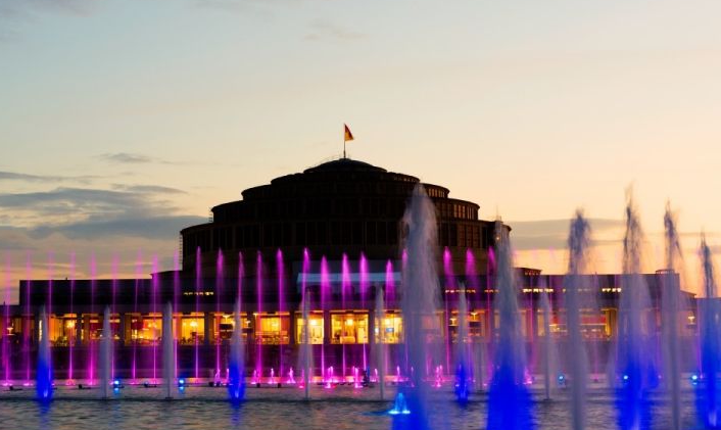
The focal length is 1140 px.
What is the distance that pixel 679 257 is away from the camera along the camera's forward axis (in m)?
34.4

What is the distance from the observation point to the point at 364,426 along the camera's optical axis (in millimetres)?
29182

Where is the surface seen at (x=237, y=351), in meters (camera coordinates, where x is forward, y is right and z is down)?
(47.63, -5.17, 5.75)

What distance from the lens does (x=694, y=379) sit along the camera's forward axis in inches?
2149

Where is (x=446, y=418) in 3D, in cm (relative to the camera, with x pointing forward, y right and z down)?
(3234, 247, 581)

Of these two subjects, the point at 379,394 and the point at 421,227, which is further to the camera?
the point at 379,394

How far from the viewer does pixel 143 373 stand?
239ft

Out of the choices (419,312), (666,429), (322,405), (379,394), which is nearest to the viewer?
(419,312)

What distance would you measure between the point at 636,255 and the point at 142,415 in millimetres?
14960

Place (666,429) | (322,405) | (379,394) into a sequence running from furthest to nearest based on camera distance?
1. (379,394)
2. (322,405)
3. (666,429)

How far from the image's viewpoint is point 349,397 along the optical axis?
1658 inches

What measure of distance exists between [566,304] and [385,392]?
70.3 feet

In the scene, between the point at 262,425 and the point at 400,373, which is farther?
the point at 400,373

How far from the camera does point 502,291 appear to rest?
78.6ft

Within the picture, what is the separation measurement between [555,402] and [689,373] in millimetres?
35255

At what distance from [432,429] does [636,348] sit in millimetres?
5414

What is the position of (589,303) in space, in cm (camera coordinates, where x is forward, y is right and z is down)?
(6703, 1356, 526)

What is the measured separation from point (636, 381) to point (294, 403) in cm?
1384

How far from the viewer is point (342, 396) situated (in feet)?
140

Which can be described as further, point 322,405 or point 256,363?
point 256,363

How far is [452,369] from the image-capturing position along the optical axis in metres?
78.5

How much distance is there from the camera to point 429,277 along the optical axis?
2092cm

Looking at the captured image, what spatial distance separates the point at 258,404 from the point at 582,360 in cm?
1699
